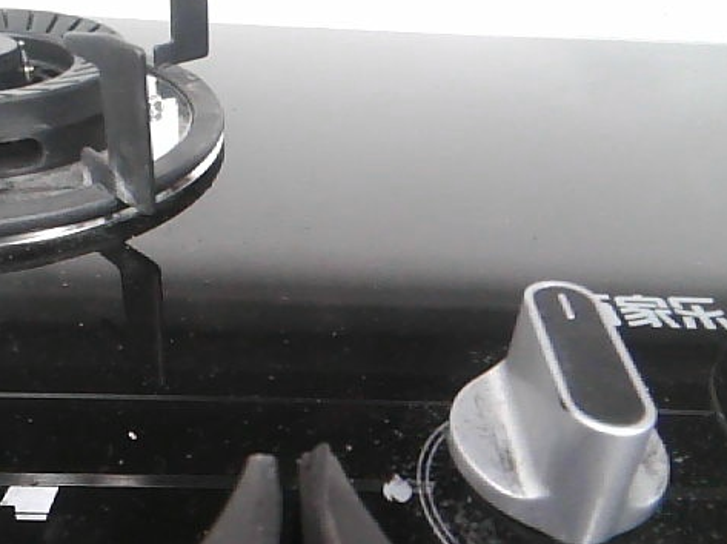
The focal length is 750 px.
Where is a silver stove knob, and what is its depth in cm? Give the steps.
Pixel: (554, 437)
Edges: (513, 516), (623, 348)
Apparent size = sqrt((623 - 513)**2 + (516 - 348)**2) = 201 px
Physical size ~ 4.1 cm
Depth = focal length * physical size / apparent size = 750 * 4.1 / 201 = 15.3 cm
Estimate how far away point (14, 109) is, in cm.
26.5
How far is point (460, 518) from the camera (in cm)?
16.4
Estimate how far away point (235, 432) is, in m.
0.186
